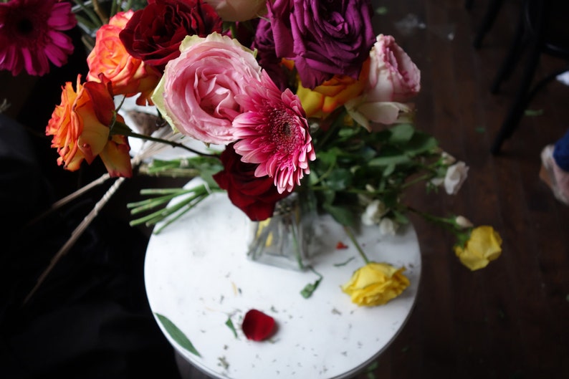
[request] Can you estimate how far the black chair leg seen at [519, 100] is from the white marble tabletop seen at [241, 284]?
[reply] 89.2 centimetres.
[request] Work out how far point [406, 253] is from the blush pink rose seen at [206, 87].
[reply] 51.2 centimetres.
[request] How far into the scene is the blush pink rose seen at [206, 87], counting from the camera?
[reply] 67.3 centimetres.
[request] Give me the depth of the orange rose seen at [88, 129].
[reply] 67.8 centimetres.
